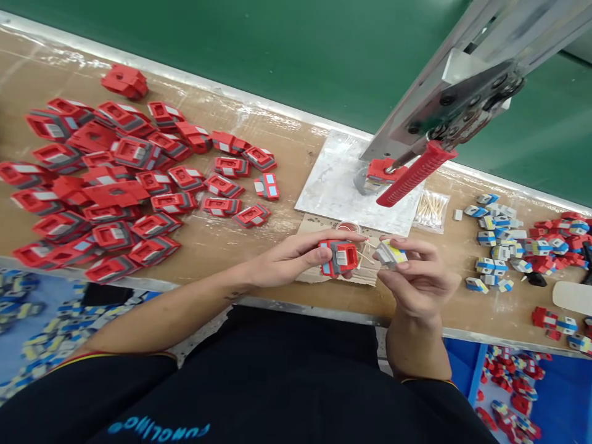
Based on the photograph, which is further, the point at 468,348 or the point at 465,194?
the point at 468,348

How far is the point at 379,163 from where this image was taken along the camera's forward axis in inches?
9.00

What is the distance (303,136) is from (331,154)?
0.217 ft

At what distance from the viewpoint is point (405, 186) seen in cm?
15.7

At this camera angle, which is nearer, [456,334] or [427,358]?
[427,358]

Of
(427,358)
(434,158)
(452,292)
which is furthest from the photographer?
(427,358)

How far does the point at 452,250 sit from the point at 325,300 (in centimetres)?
26.6

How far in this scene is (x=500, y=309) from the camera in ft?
0.97

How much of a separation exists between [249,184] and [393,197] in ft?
0.77

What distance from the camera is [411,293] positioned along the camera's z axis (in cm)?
16.7

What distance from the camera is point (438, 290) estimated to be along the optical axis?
16.5 centimetres

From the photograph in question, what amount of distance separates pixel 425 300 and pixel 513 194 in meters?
0.41

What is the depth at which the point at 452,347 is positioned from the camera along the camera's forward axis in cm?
46.9

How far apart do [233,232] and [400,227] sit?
268 millimetres

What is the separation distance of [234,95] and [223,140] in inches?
5.27

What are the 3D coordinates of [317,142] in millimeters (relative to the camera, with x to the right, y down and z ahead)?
(40, -184, 337)

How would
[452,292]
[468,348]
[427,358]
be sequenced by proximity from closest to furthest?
[452,292] → [427,358] → [468,348]

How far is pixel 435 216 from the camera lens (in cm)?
30.3

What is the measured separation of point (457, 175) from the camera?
1.086ft

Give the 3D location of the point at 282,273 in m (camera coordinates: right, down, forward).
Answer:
(-0.012, 0.068, 0.197)

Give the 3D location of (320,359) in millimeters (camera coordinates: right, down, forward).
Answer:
(46, 338, 353)

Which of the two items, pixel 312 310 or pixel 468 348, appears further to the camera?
pixel 468 348

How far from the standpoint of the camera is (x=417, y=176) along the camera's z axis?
0.472 feet
